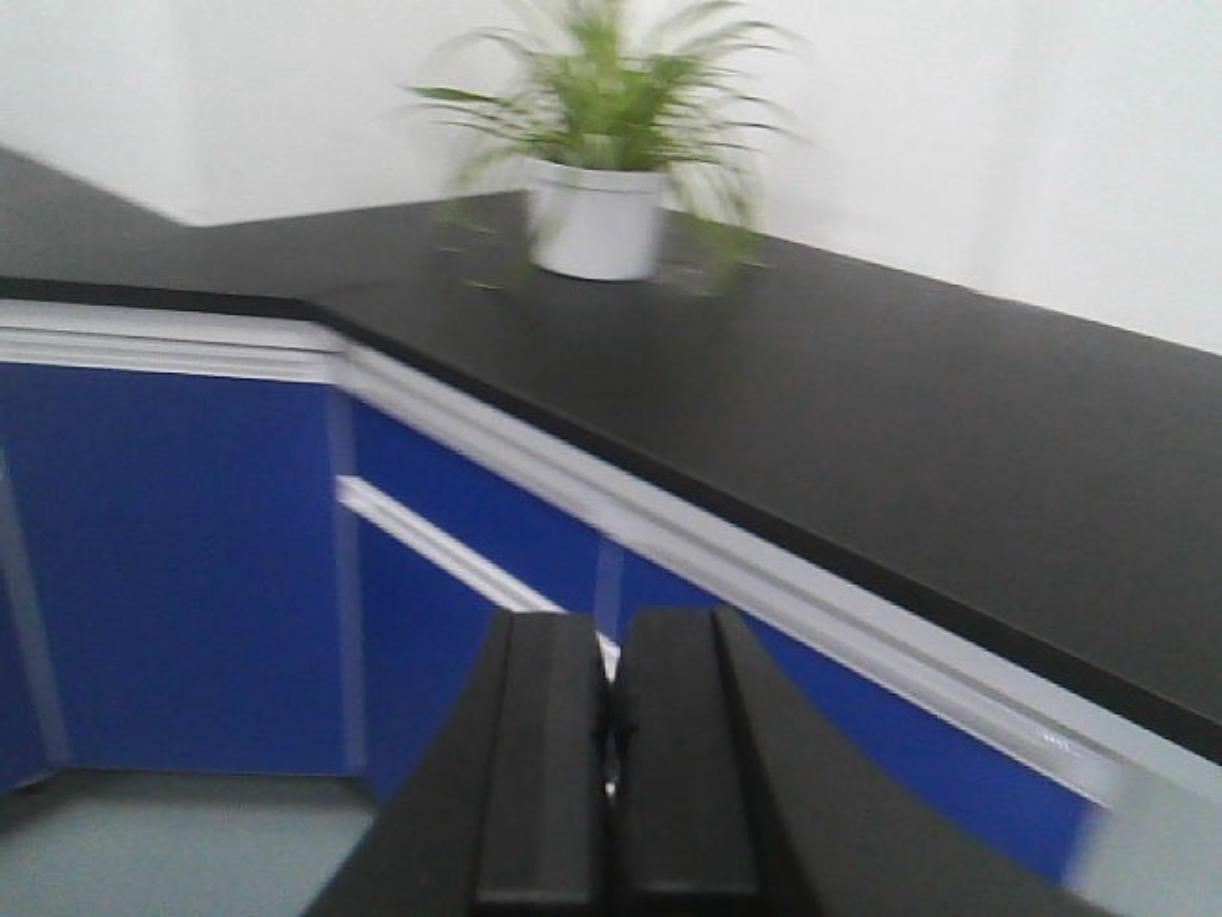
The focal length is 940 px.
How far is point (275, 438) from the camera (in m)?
1.002
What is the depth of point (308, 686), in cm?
113.1
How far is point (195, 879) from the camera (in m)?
1.192
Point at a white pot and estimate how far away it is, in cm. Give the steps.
Pixel: (596, 218)
Opposite edges: (529, 216), (658, 229)
Apparent span = √((658 - 529)² + (229 - 216)²) = 130 px
Physical span ≈ 15.5 cm
Depth = focal length · physical span / apparent span = 940 · 15.5 / 130 = 112.1 cm
